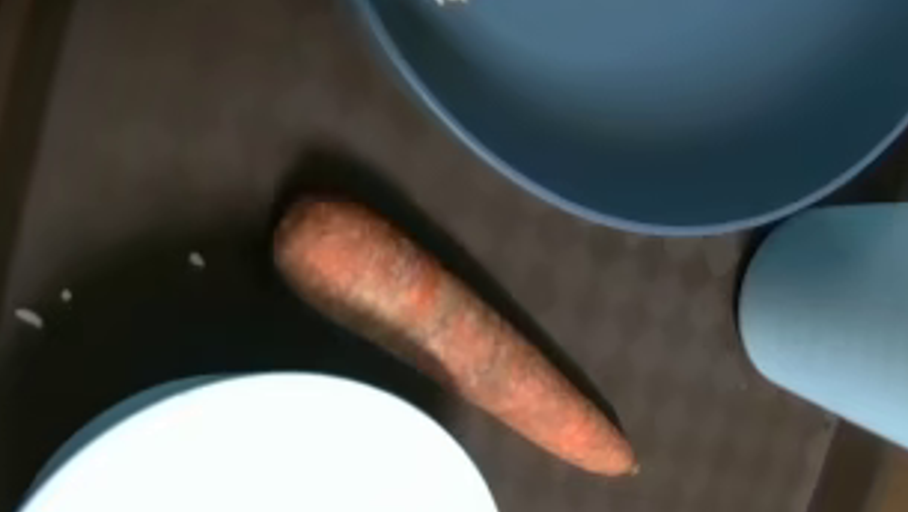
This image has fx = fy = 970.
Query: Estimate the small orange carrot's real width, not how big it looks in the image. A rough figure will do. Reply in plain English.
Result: Just about 2 cm.
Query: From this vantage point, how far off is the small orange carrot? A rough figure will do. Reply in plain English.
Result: About 22 cm.
